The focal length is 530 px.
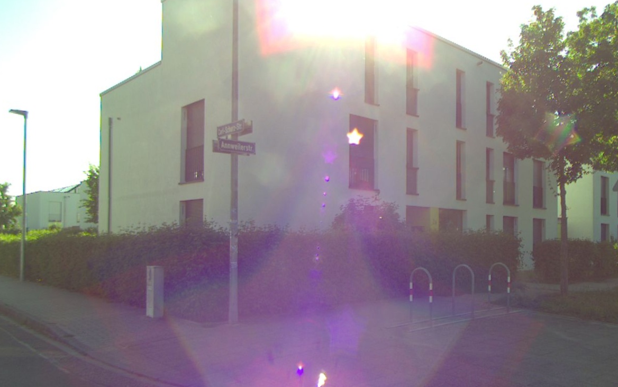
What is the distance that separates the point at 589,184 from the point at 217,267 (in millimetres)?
28777

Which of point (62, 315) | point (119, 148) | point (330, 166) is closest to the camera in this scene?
point (62, 315)

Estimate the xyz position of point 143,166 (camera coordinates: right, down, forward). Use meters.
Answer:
(-5.78, -0.89, 18.56)

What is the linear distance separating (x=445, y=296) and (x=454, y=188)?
10.1m

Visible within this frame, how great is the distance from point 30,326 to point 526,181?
22.5 m

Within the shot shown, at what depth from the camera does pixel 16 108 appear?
17.5 m

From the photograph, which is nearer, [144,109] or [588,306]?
[588,306]

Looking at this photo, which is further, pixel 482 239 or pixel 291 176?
pixel 291 176

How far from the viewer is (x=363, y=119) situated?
58.6 ft

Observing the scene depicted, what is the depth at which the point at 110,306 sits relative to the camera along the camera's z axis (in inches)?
418

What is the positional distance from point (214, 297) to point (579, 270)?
1464 centimetres

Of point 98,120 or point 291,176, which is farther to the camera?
point 98,120

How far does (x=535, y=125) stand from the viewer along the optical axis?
12235 mm

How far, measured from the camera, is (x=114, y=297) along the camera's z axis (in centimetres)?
1225

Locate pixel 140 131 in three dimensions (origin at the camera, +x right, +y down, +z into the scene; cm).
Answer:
(-598, -210, 1889)

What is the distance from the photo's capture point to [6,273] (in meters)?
19.2

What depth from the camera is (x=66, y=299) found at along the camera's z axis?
1164cm

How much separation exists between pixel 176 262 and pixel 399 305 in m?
4.41

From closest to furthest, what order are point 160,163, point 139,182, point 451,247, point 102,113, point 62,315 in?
point 62,315 < point 451,247 < point 160,163 < point 139,182 < point 102,113

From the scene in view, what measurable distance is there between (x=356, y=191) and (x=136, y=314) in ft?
30.7

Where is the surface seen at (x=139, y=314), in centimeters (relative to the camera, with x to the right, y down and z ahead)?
(-307, 211, 945)

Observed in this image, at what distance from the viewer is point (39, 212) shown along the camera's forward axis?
207 feet

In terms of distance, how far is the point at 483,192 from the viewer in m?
22.4
